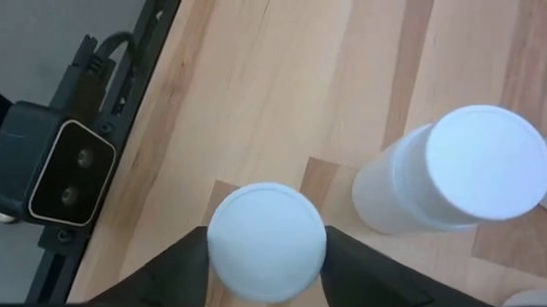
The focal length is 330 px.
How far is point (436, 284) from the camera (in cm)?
6.6
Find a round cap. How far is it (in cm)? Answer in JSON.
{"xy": [266, 230], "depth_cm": 9.7}
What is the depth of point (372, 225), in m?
0.156
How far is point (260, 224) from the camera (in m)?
0.097
